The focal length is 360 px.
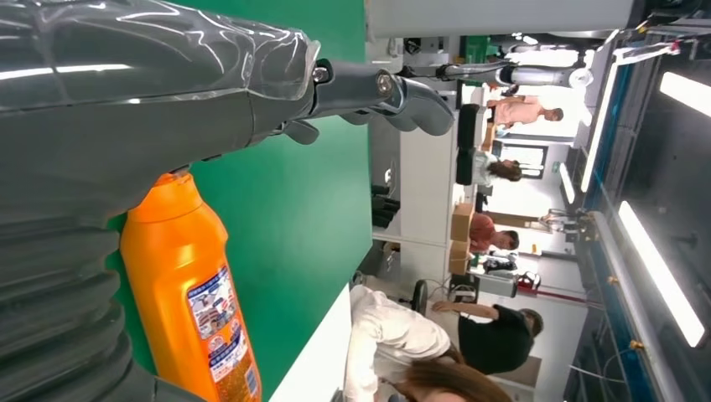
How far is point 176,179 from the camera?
0.881 feet

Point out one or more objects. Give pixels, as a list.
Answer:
- bottle (194,311)
